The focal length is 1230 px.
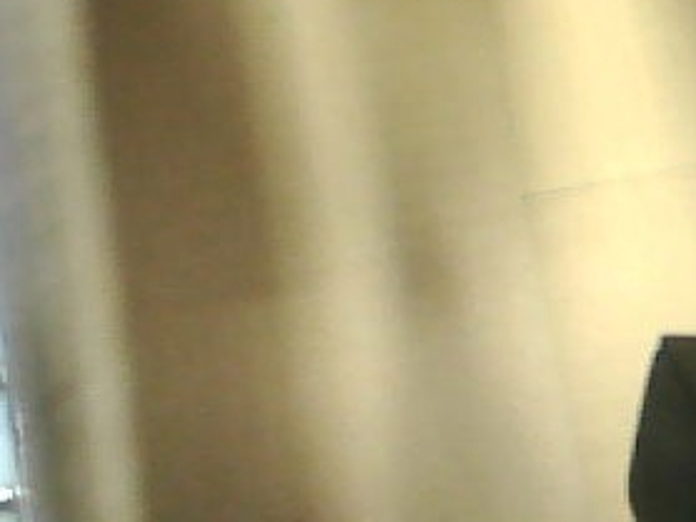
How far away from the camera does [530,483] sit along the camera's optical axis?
347mm

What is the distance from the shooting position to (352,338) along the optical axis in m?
0.341

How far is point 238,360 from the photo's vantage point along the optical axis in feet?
1.094

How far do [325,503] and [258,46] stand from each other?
126mm

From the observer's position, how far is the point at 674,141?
363 millimetres

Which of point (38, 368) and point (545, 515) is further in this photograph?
point (545, 515)

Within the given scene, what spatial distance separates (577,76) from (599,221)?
4.3cm

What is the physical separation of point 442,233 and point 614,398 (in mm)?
66

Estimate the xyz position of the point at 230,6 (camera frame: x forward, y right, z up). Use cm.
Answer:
(34.3, -3.3, 7.2)

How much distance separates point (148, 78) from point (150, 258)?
0.164 ft

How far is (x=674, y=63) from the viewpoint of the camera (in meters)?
0.365

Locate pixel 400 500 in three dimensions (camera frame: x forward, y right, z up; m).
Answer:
(0.340, 0.014, -0.064)

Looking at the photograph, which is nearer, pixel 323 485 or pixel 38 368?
pixel 38 368

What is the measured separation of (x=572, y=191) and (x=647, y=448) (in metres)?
0.241

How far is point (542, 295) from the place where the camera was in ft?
1.156

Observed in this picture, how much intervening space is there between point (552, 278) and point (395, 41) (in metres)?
0.081

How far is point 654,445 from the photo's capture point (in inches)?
4.70

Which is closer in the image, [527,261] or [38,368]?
[38,368]

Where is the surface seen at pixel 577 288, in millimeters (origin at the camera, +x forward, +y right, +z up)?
(354, 65, -7)

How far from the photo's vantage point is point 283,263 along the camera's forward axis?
1.110 feet

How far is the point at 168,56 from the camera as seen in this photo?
0.337m
